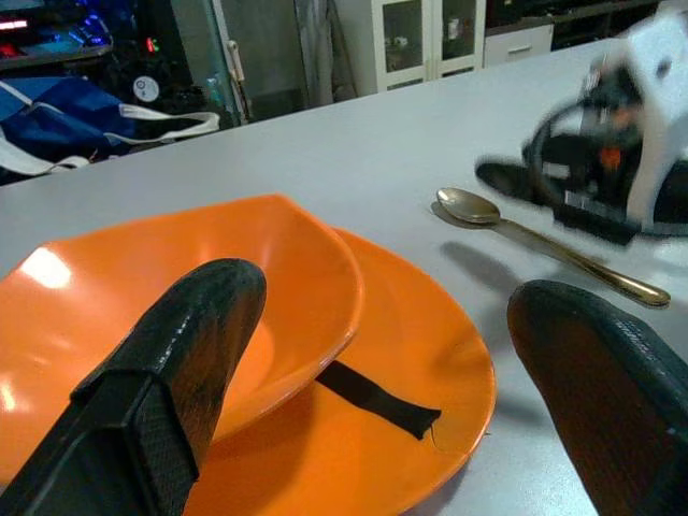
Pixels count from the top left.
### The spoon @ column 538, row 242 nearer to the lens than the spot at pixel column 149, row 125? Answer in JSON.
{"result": true}

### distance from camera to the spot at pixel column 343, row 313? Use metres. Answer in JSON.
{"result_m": 0.201}

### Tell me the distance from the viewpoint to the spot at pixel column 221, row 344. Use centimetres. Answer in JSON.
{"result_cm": 8.1}

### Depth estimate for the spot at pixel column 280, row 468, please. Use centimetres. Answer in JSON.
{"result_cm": 19.1}

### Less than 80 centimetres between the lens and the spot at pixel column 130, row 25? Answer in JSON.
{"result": false}

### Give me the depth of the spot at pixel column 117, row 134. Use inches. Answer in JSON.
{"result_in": 30.9}

